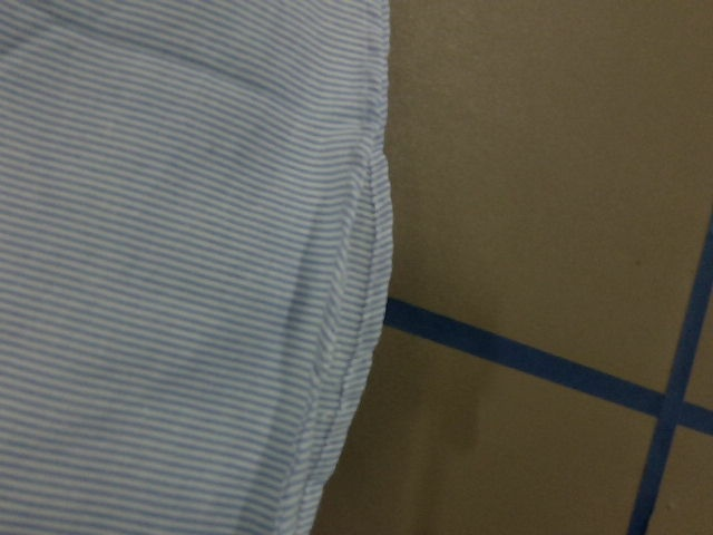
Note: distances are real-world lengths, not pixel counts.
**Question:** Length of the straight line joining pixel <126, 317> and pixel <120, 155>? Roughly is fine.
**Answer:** 5 centimetres

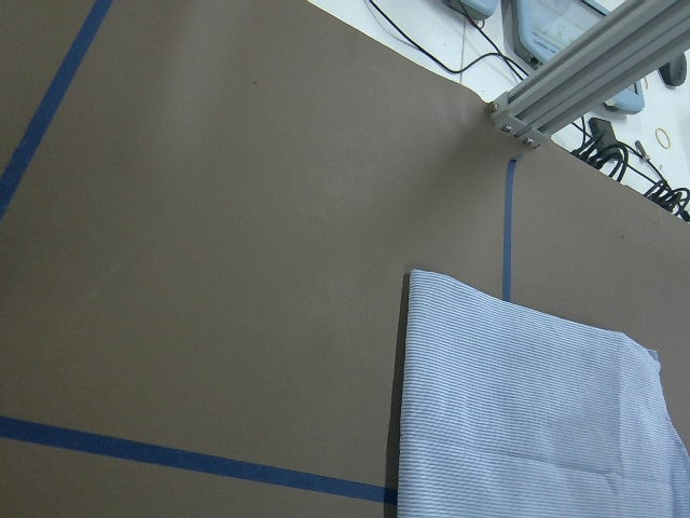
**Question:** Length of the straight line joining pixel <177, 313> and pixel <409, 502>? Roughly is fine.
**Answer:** 20 centimetres

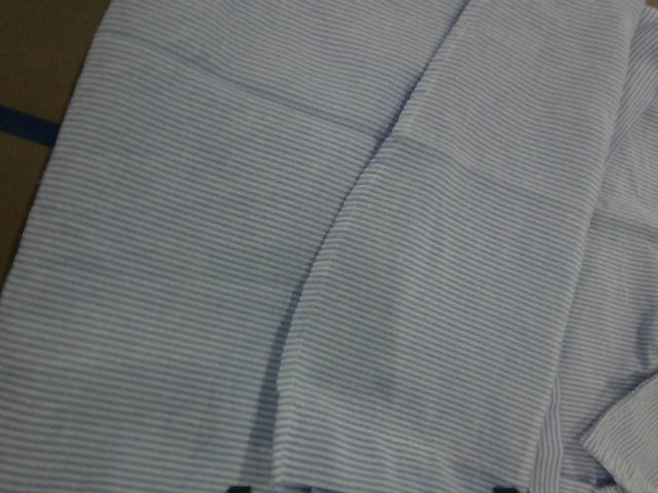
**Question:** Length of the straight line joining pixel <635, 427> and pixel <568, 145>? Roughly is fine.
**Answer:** 15 centimetres

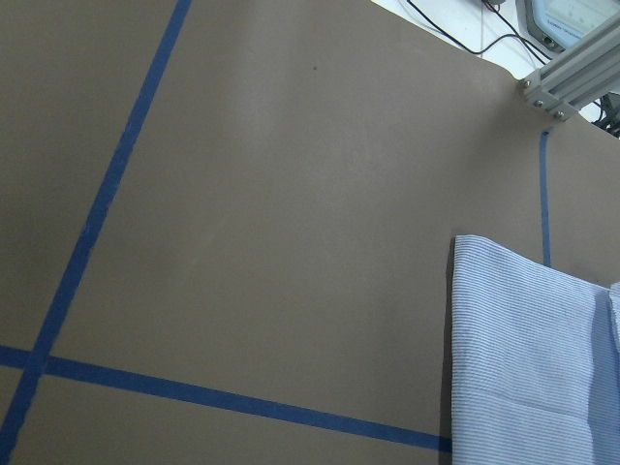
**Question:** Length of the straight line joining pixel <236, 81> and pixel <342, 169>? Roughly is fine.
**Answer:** 11 centimetres

